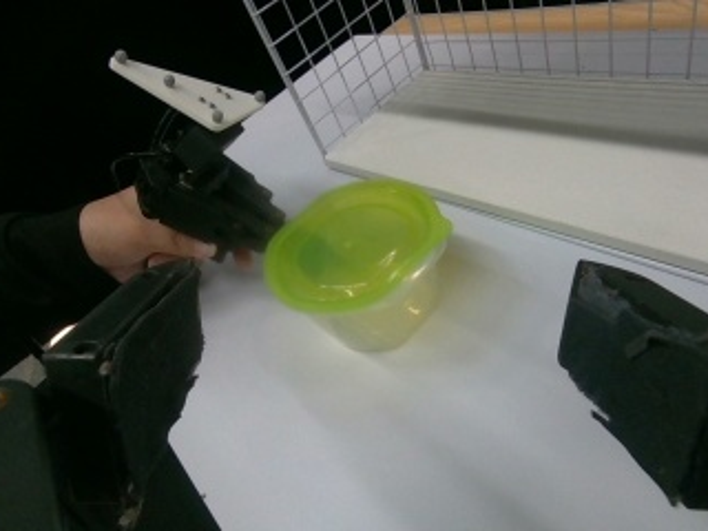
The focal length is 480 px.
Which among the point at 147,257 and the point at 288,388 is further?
the point at 147,257

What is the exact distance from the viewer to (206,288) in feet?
1.31

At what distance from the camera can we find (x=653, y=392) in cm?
7.3

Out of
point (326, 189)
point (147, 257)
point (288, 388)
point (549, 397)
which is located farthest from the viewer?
point (326, 189)

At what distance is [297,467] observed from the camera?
0.26 metres

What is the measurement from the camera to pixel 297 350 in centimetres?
31.5

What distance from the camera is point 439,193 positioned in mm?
359

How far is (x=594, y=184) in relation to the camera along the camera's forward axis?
0.30m

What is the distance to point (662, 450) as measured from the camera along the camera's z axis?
0.238ft

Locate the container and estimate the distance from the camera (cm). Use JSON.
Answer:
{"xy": [359, 259], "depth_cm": 28.7}

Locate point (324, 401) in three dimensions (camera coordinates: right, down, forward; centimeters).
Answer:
(-1.8, 7.9, 27.9)

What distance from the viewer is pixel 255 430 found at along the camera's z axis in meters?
0.28

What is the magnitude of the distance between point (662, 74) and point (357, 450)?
0.35m

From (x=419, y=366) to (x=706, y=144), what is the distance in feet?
0.70

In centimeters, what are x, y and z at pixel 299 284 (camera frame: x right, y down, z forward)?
(-3.2, 1.1, 27.7)

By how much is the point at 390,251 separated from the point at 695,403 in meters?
0.22

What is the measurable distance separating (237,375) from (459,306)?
151 millimetres
